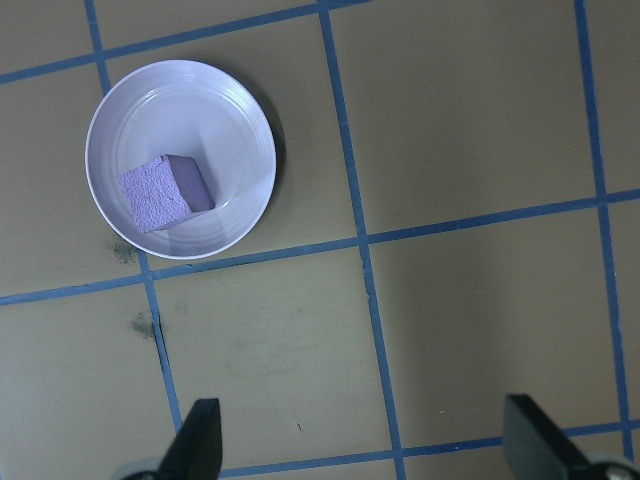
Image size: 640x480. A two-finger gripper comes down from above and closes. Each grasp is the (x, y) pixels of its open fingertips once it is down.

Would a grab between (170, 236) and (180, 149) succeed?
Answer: Yes

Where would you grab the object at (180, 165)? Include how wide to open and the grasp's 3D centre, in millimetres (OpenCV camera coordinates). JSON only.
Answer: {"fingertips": [[152, 156], [180, 232]], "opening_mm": 79, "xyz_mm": [-156, -41, 452]}

